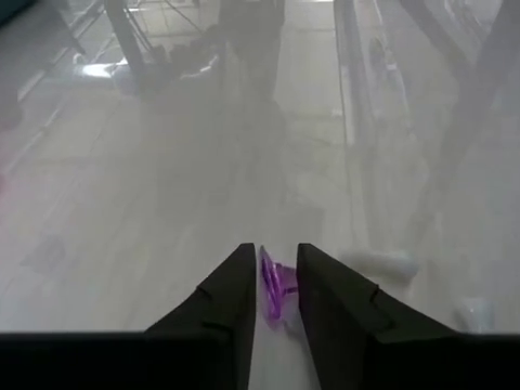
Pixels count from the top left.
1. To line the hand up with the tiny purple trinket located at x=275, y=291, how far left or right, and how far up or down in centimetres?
0.1 cm left and 1.0 cm down
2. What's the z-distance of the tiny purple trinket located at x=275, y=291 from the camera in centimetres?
roughly 11.0 cm
